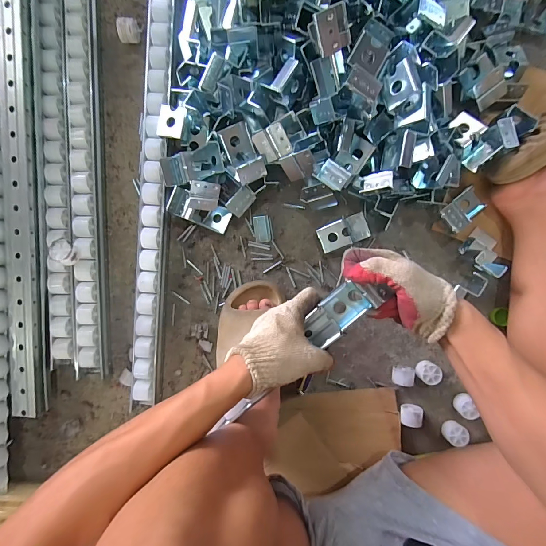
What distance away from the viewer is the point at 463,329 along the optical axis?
1.096ft

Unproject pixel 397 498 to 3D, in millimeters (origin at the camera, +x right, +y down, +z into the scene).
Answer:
(167, 303, 432)

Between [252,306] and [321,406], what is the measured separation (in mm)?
208

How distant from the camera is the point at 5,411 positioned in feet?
1.702

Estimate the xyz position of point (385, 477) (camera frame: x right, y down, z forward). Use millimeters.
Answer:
(160, 291, 458)

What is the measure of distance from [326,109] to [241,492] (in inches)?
17.60

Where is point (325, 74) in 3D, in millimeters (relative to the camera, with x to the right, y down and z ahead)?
(74, -282, 457)

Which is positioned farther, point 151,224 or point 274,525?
point 151,224

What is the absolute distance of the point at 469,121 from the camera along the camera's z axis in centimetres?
47.9

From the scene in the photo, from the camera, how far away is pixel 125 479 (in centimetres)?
26.6

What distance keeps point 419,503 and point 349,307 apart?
0.898 ft

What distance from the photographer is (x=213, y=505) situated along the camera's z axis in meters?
0.224

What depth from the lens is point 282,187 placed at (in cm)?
55.7

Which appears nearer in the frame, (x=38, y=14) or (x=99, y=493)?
(x=99, y=493)

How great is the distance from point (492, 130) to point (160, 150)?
20.46 inches

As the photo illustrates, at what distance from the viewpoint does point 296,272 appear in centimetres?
55.9

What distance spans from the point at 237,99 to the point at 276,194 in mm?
155

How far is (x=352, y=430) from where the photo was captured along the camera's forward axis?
547mm

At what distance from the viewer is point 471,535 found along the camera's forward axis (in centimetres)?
39.4

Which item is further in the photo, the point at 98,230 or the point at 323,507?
the point at 98,230

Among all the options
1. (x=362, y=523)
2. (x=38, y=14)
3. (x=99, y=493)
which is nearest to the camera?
(x=99, y=493)

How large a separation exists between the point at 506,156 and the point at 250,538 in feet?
1.931

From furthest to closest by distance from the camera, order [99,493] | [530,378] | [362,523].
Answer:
1. [362,523]
2. [530,378]
3. [99,493]
